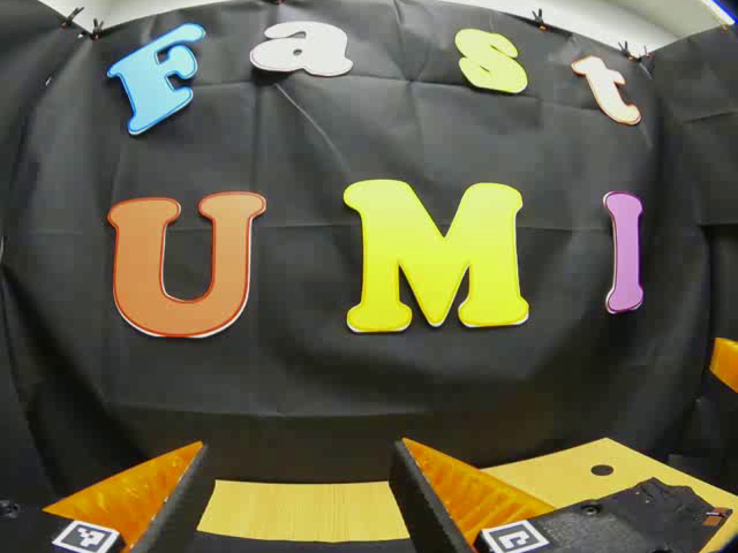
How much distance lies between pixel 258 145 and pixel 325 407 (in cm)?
59.0

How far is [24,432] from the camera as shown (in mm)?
460

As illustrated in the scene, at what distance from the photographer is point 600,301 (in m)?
0.76

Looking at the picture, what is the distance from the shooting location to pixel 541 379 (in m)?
0.71

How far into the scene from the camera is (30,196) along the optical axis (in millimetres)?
531

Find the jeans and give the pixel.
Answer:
(654, 510)

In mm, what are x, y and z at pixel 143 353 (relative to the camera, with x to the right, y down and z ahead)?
(-424, 163, 591)

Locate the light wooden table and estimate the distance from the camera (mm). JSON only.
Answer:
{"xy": [315, 510], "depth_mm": 490}

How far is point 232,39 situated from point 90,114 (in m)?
0.40

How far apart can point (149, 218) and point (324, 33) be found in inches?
25.21

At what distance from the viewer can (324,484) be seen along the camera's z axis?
24.49 inches

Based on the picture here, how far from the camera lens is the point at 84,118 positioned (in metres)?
0.60

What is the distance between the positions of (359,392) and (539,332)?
15.83 inches

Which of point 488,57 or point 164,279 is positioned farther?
point 488,57

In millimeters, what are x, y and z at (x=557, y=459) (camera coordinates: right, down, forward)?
(450, 451, 666)

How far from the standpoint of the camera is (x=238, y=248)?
0.64m

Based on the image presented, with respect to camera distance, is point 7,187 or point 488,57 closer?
point 7,187

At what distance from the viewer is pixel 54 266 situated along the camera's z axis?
1.817 ft

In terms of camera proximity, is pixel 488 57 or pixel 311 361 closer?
pixel 311 361
